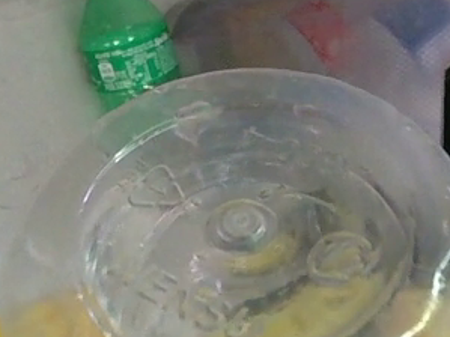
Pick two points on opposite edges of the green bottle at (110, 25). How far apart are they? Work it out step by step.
True span ≈ 5.5 cm
Endpoints: (80, 36), (157, 9)
Span in pixels = √((157 − 80)² + (36 − 9)²) = 82 px
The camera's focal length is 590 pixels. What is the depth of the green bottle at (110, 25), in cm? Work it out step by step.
Depth = focal length × true span / span in pixels = 590 × 5.5 / 82 = 39.6 cm
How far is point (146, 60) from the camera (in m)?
0.40
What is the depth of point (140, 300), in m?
0.07
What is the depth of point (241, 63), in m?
0.46
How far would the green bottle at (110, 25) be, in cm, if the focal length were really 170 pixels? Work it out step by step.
Depth = focal length × true span / span in pixels = 170 × 5.5 / 82 = 11.4 cm
